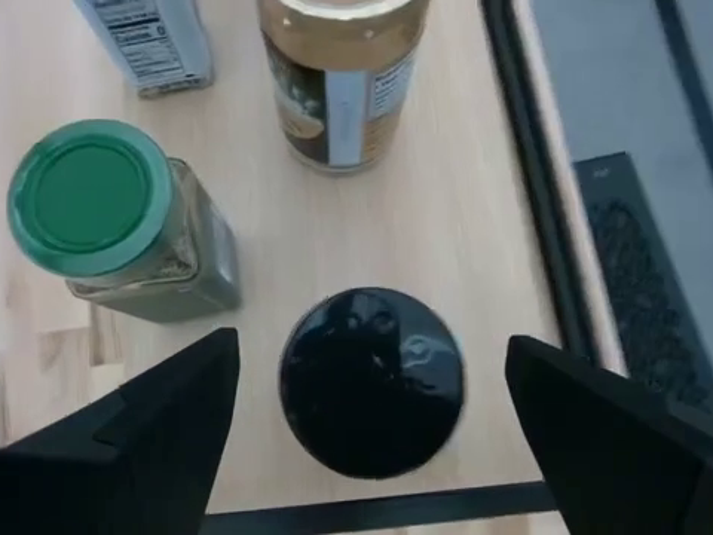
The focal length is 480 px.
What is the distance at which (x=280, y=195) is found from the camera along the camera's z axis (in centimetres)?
23.8

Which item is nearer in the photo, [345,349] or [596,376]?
[596,376]

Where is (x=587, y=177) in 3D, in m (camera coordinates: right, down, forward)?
(0.335, -0.131, 0.720)

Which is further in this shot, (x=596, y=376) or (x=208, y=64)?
(x=208, y=64)

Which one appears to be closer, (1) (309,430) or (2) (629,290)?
(1) (309,430)

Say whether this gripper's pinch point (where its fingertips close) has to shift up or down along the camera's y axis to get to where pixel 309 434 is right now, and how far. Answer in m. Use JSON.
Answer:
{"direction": "down", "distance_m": 0.018}

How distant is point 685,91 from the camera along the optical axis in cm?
143.8

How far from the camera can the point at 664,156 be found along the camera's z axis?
1.387 meters

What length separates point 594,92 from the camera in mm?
1427

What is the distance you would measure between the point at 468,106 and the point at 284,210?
0.110m

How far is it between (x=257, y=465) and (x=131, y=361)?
19.7 cm

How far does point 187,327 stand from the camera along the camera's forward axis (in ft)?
0.722

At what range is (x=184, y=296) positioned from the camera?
0.531 feet

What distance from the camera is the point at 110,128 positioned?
5.00 inches

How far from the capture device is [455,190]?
243 mm

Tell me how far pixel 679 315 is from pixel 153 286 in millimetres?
739

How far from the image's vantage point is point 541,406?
0.094 metres

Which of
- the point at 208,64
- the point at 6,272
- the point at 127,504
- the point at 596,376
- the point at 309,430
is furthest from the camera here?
the point at 6,272

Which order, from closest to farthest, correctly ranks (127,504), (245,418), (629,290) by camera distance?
(127,504), (245,418), (629,290)

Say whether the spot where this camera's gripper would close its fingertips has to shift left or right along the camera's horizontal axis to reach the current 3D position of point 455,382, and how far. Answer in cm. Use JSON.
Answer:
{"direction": "right", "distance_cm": 1.8}

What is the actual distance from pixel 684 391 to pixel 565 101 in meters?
1.006

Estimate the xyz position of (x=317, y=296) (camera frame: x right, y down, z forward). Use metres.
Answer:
(-0.019, 0.014, 0.228)

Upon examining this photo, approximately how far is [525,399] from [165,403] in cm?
7.0

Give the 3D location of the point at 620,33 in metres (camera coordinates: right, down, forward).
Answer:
(0.783, -0.697, 1.477)

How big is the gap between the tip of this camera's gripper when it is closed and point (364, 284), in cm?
12.1

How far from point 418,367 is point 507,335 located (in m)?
0.132

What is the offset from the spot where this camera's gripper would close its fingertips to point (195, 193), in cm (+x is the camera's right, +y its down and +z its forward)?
(-5.8, -4.4, 4.7)
